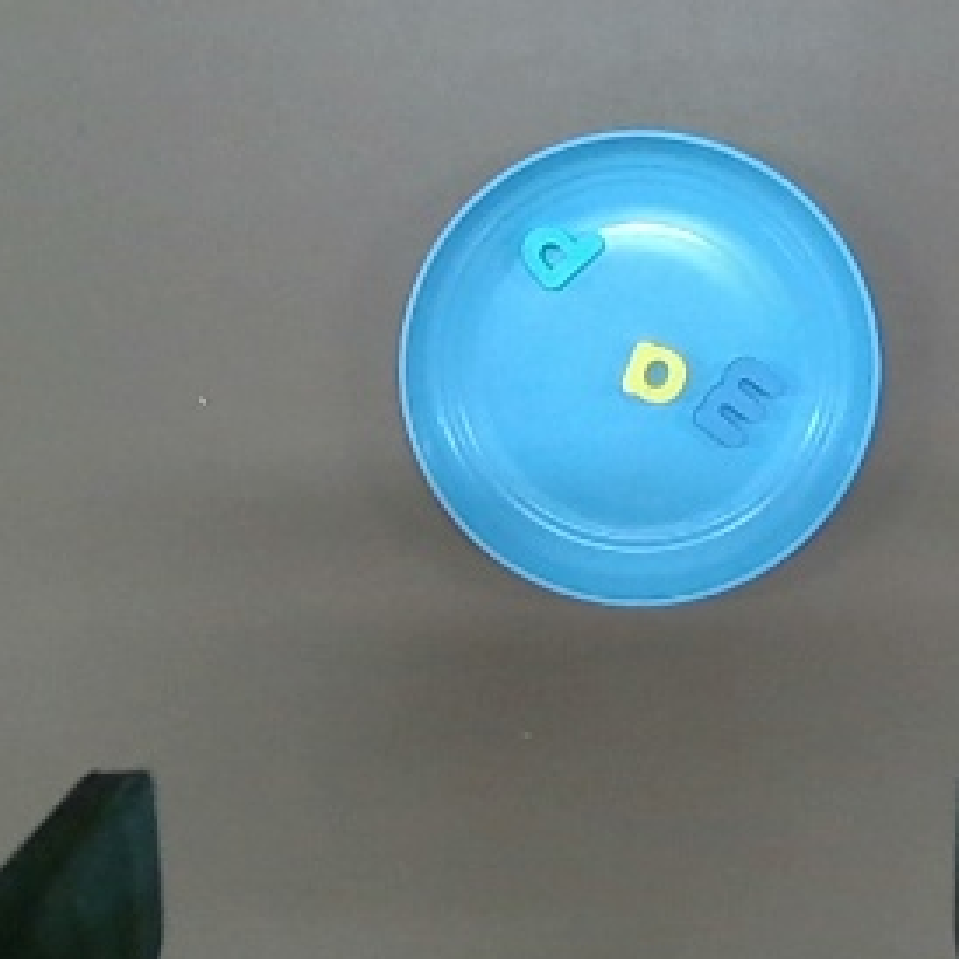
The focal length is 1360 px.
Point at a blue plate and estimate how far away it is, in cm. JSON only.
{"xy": [642, 323], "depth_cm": 57.4}
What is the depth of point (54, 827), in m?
0.134
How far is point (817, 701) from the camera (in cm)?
59.5
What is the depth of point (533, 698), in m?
0.593
